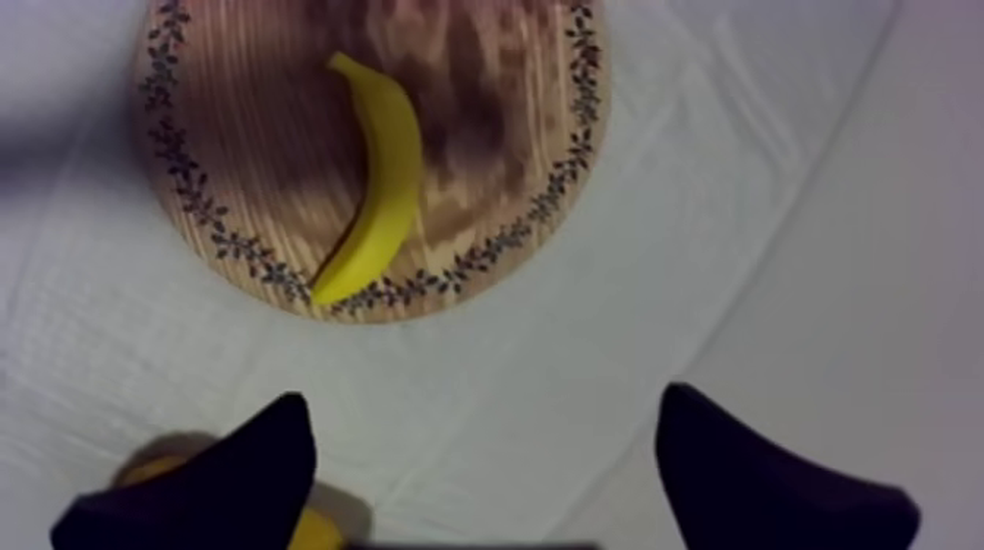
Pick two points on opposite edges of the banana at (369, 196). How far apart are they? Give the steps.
Real size ≈ 12.5 cm
Edges: (363, 287), (378, 73)
Size in the image = √((378 − 363)² + (287 − 73)²) = 215 px
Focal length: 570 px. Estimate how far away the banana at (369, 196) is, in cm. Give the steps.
Distance = focal length × real size / size in the image = 570 × 12.5 / 215 = 33.1 cm
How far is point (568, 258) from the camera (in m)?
0.43
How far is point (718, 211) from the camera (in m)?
0.47
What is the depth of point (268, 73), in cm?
28.9
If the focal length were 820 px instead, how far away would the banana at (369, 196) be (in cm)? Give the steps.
Distance = focal length × real size / size in the image = 820 × 12.5 / 215 = 47.7 cm
